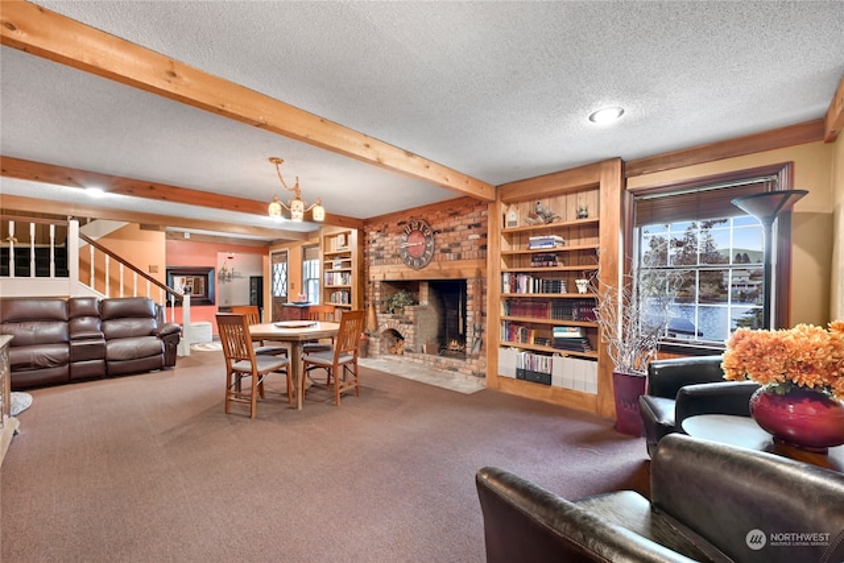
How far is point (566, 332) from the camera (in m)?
3.672
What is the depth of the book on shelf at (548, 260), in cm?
390.2
